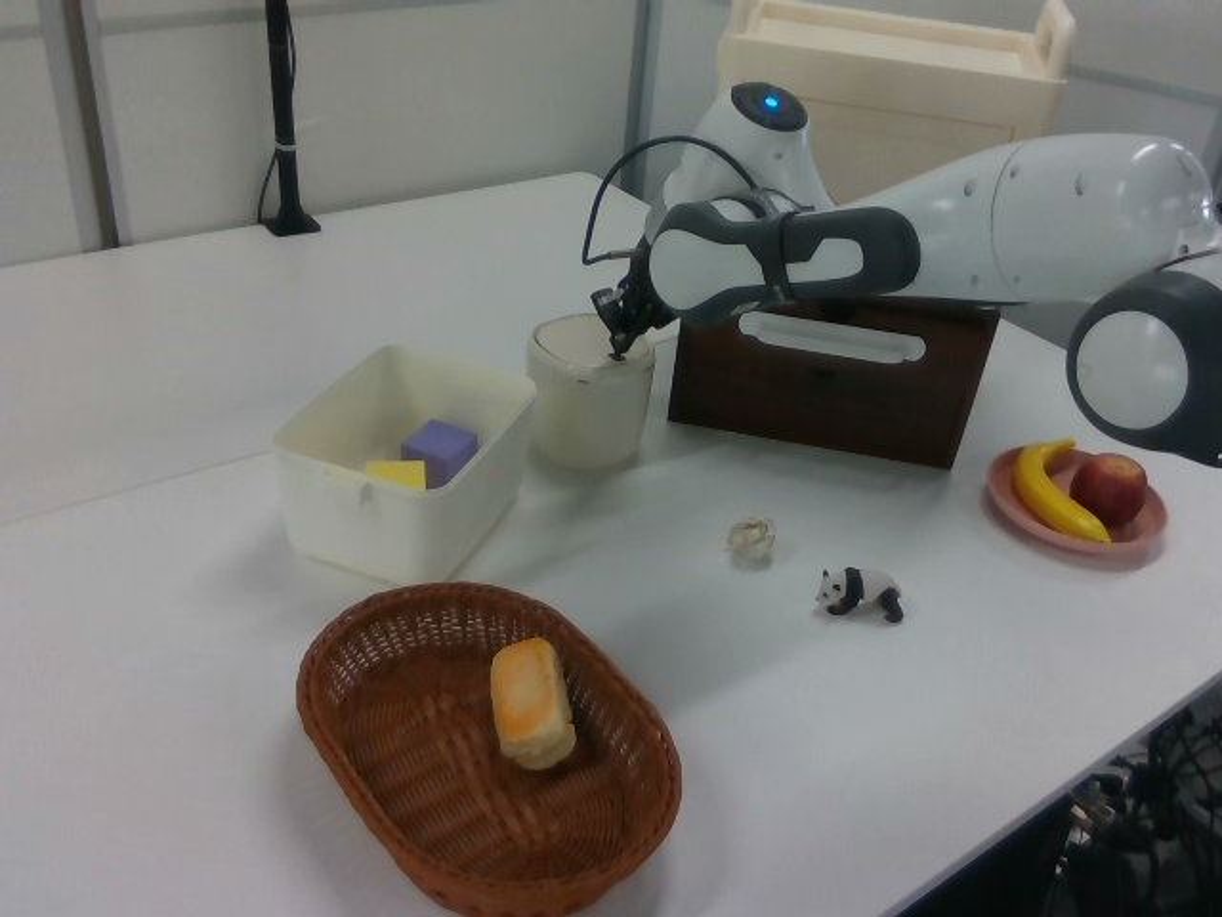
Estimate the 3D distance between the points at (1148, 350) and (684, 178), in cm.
48.9
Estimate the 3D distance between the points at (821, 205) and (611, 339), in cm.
33.5
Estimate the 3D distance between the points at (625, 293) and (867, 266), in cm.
37.7
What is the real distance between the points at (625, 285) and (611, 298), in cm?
1.9
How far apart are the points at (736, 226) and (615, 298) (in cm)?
27.6
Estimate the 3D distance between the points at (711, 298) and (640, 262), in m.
0.214
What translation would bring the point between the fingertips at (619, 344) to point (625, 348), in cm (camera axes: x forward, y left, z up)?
-0.8, -0.6, -0.5
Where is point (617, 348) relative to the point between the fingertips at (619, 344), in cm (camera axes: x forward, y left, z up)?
-1.0, 0.2, -0.5
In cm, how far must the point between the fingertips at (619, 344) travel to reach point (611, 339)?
1.7
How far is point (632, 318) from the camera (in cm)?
119.6
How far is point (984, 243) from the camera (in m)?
0.772
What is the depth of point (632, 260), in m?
1.140
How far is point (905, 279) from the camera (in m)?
0.811
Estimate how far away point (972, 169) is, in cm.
78.9
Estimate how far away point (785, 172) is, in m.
0.966
